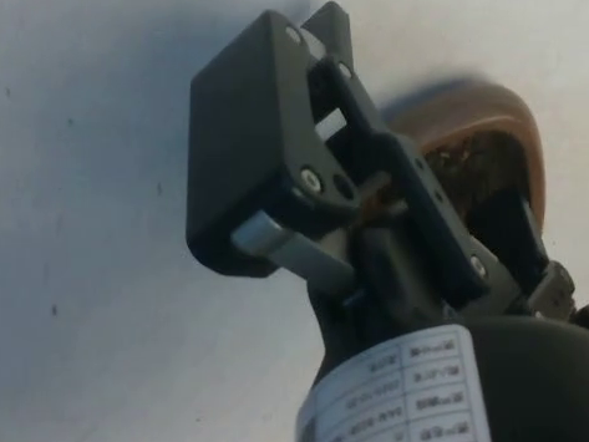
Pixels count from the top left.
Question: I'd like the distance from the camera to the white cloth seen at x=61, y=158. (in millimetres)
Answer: Somewhere near 254 mm.

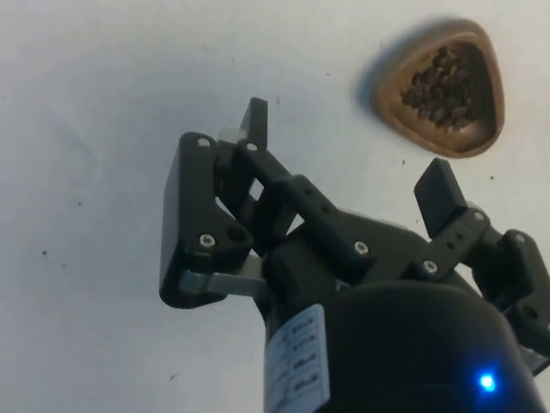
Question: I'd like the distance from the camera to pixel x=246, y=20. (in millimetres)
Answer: Somewhere near 315 mm.

